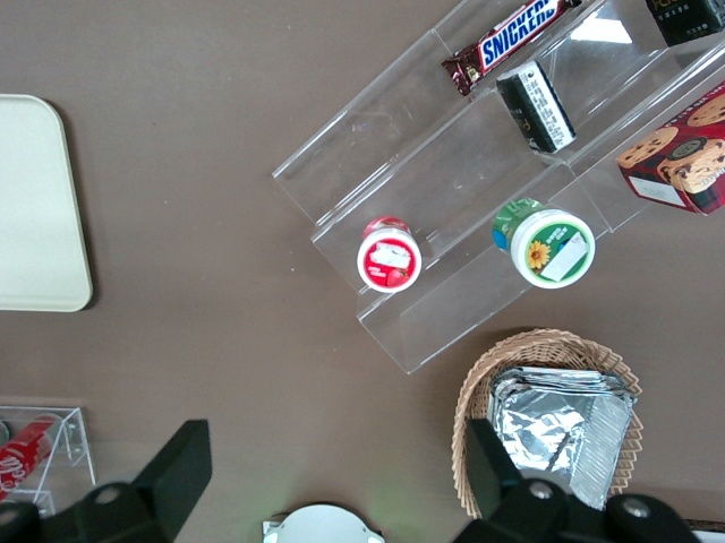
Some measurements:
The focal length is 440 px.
How much extra distance from the camera does the surface at (240, 479) have compared with the surface at (52, 289)? Reply in plain English.
That's about 9.0 cm.

Where along the depth axis is the surface at (340, 353), counting from the camera? Reply in plain English.
59.0 cm, roughly.

How much farther from the camera is the surface at (344, 449) than the surface at (347, 180)? Reply in plain English.
Roughly 11.7 cm farther from the camera.

Tell me the distance from the viewpoint to the surface at (259, 115). Reply in plain English.
That's 50.0 cm.

What's the depth to the surface at (659, 65)? Reply in plain English.
46.1 cm, roughly.

